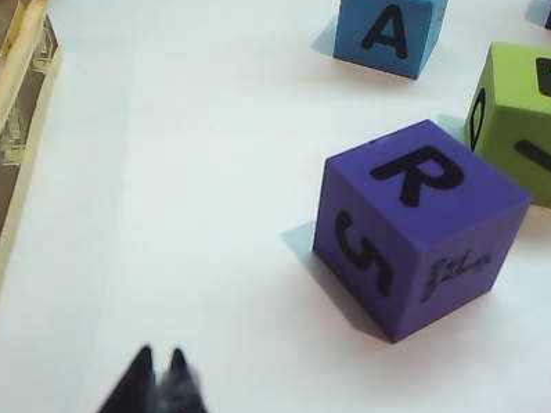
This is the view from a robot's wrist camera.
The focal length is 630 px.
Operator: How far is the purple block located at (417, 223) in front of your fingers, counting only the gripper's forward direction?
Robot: roughly 0.102m
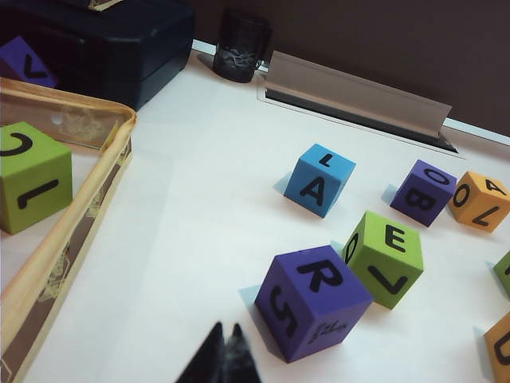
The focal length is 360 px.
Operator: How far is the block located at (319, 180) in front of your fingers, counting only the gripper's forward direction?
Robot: roughly 0.264m
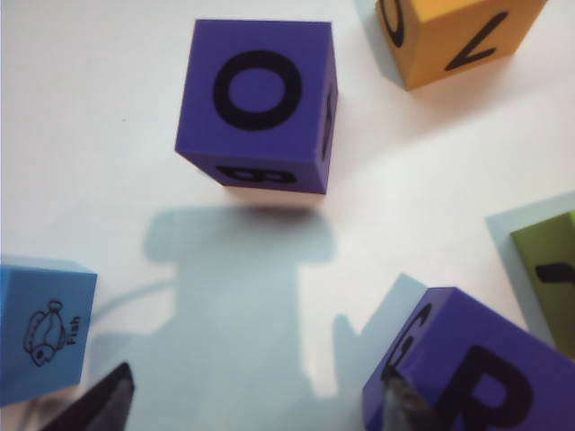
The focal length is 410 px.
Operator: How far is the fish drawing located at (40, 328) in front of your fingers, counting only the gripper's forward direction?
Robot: roughly 0.054m
